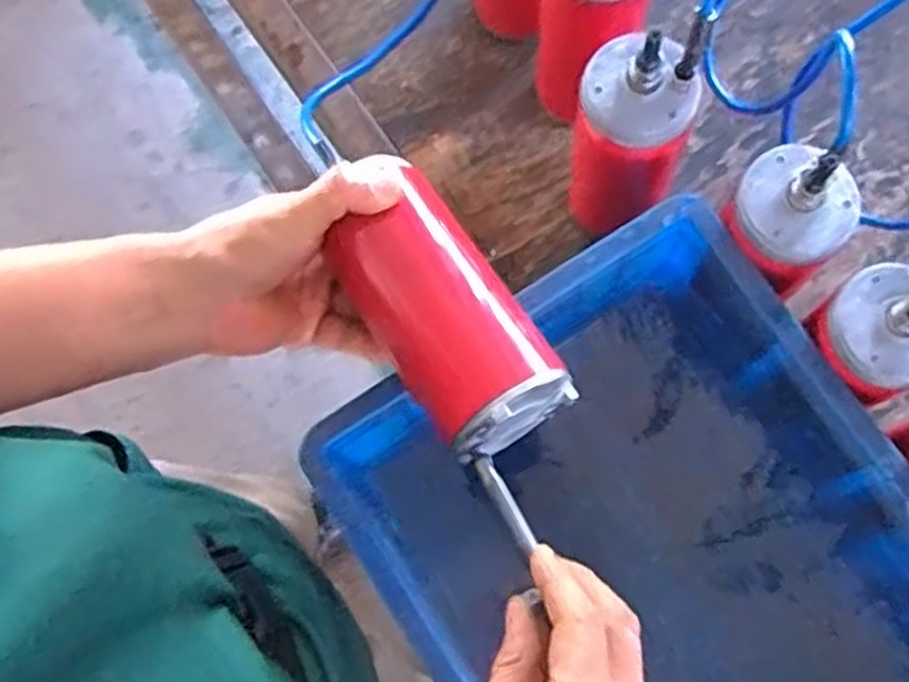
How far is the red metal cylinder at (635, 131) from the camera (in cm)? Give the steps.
Opposite edges: (629, 33), (615, 229)
Physical size ≈ 13.9 cm
Size in pixels = sqrt((629 - 615)^2 + (229 - 33)^2) = 196 px
Focal length ≈ 820 px
Depth = focal length * physical size / size in pixels = 820 * 13.9 / 196 = 58.2 cm
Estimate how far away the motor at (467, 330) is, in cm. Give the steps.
Opposite edges: (346, 216), (509, 446)
Physical size ≈ 15.9 cm
Size in pixels = sqrt((509 - 346)^2 + (446 - 216)^2) = 282 px
Depth = focal length * physical size / size in pixels = 820 * 15.9 / 282 = 46.2 cm
